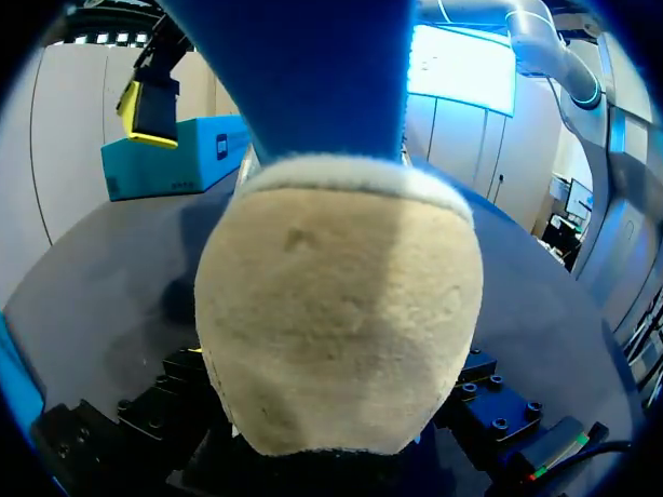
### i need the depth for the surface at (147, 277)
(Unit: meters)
0.171m

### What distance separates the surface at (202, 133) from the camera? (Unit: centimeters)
32.3cm

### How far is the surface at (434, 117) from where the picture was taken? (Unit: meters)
1.720m

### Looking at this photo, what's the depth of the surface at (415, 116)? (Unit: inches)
69.4in

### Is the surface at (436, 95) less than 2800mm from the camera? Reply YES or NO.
YES

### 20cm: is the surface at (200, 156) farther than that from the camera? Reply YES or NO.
YES

